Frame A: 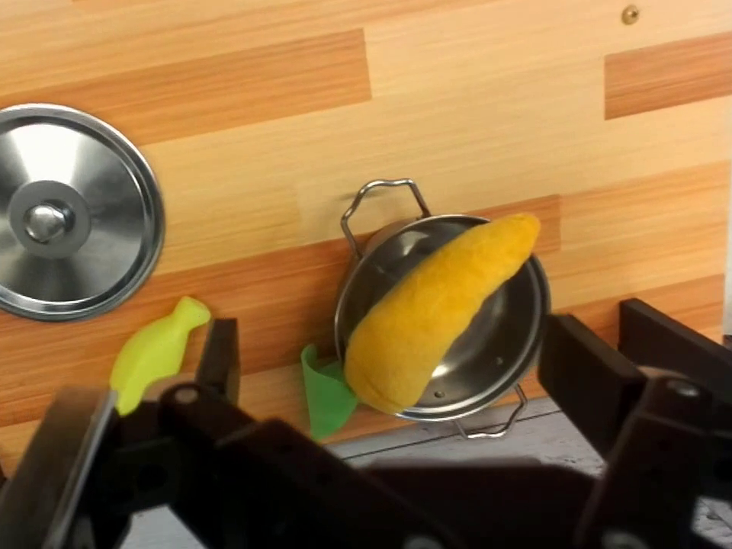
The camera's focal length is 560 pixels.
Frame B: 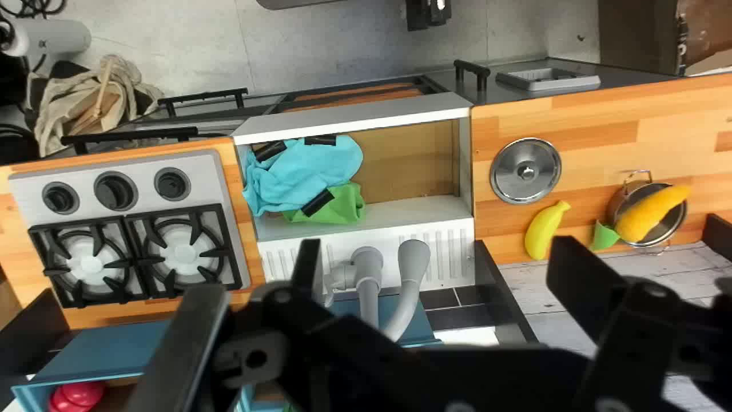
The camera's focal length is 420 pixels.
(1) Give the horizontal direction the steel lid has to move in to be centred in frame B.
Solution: Left
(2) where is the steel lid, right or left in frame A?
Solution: Left
